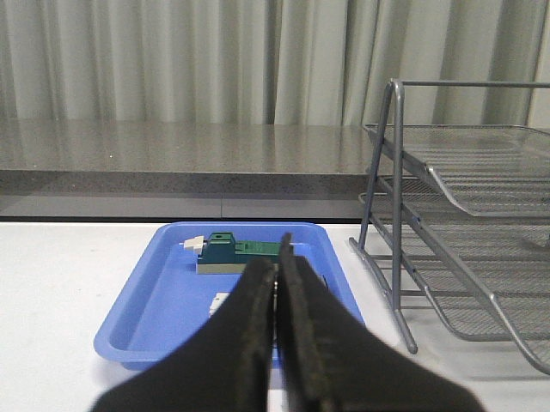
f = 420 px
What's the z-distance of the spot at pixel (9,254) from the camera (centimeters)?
63.1
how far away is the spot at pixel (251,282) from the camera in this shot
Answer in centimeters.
10.1
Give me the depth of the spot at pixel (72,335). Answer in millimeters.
453
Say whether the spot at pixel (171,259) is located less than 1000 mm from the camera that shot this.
yes
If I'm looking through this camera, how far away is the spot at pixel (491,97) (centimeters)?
128.0
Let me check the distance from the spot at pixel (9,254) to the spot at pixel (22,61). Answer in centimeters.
78.5
